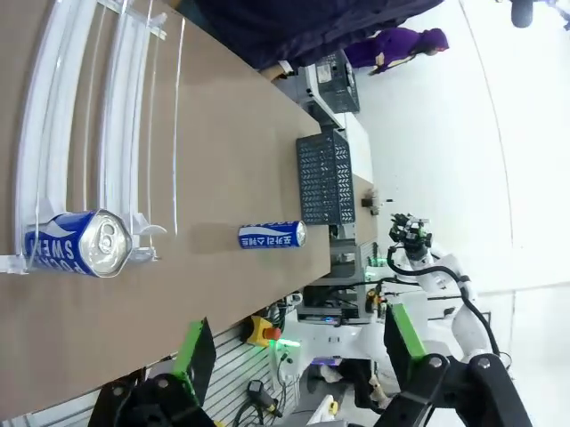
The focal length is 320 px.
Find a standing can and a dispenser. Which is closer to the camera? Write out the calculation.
Standing can: pixel (272, 236), depth ≈ 63.2 cm
Dispenser: pixel (53, 106), depth ≈ 28.0 cm
Comparison: 28.0 < 63.2
Closer to the camera: dispenser
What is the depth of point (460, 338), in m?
0.883
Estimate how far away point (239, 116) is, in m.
0.679
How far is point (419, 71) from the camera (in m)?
4.044
